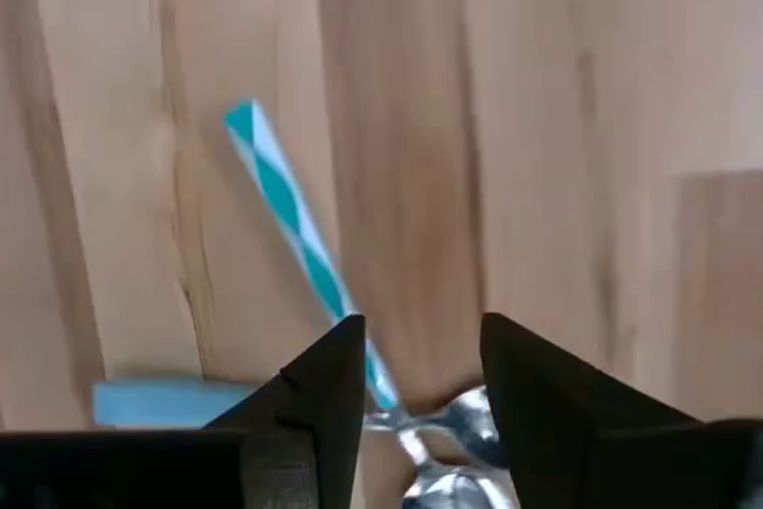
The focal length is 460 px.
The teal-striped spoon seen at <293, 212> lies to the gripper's left.
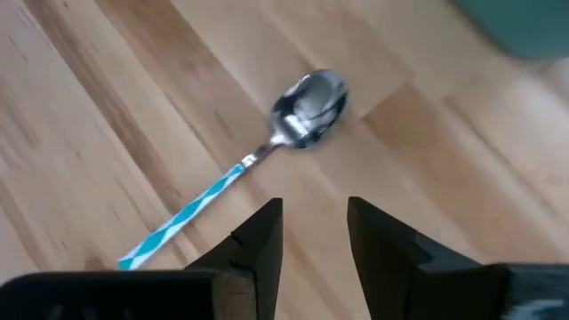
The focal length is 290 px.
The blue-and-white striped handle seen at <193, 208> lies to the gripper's left.
